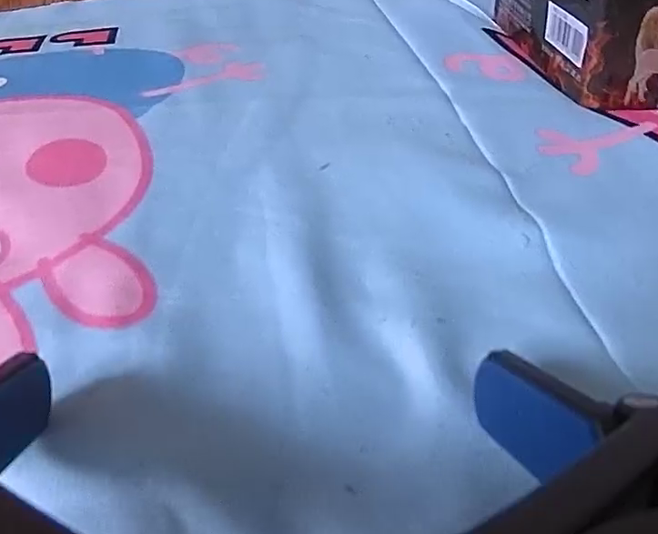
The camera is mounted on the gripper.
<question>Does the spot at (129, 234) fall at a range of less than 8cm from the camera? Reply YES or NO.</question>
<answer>NO</answer>
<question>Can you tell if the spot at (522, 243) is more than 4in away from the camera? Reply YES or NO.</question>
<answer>YES</answer>
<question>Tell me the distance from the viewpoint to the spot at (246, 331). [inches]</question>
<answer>approx. 6.6in</answer>
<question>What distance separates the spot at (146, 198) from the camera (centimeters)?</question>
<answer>approx. 20.7cm</answer>
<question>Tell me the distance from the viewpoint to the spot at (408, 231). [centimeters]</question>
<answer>approx. 19.9cm</answer>
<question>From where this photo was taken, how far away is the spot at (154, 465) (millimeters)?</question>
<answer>approx. 137mm</answer>
